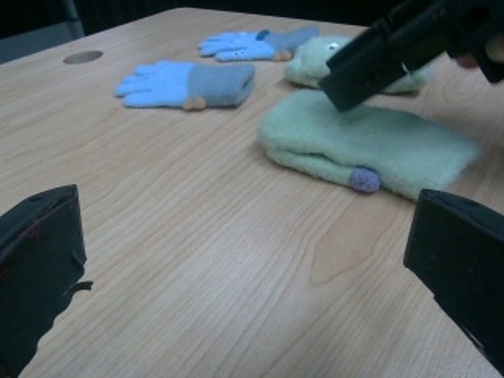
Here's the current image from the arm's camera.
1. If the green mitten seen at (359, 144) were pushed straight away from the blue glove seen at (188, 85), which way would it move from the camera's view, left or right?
right
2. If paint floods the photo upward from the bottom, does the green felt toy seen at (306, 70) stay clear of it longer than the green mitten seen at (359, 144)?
yes
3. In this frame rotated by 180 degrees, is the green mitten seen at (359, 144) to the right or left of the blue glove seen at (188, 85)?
left
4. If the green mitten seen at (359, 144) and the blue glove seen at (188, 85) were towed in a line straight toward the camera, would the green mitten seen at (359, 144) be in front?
yes
